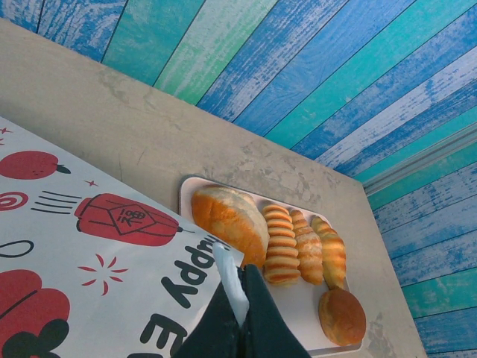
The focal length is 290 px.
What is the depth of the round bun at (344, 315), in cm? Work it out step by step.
Physical span: about 8.0 cm
Edges: (320, 322), (363, 311)
Apparent span = sqrt((363 - 320)^2 + (322 - 311)^2) = 44 px
Distance = focal length * physical span / apparent span = 290 * 8.0 / 44 = 52.7 cm
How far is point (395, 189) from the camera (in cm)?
90.2
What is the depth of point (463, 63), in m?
0.598
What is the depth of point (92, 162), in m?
0.385
